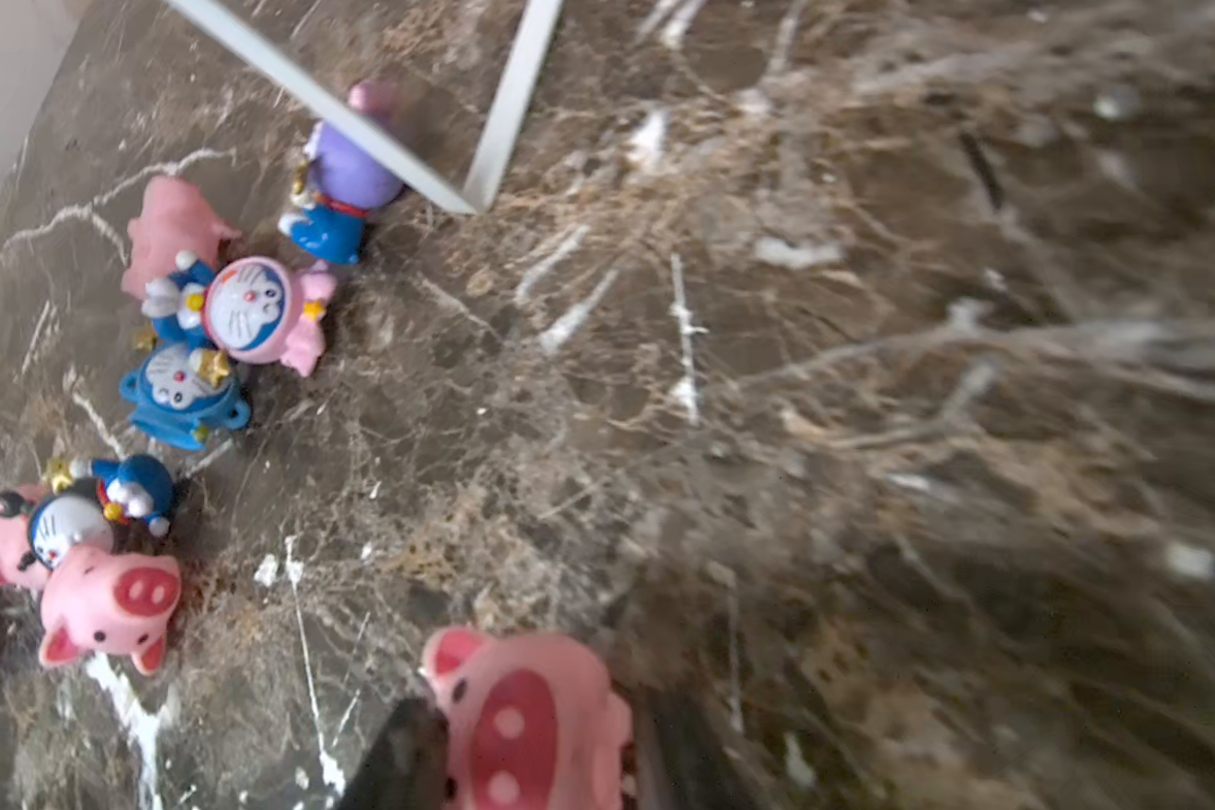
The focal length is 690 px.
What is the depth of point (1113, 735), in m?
0.085
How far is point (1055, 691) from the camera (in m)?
0.090
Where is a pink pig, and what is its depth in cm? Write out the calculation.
Position in the image: (110, 595)
Edges: (40, 603), (172, 613)
Span in the image = sqrt((172 - 40)**2 + (613 - 603)**2) = 132 px
Actual span ~ 3.7 cm
Depth = focal length * actual span / span in the image = 690 * 3.7 / 132 = 19.3 cm
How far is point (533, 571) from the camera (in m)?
0.142
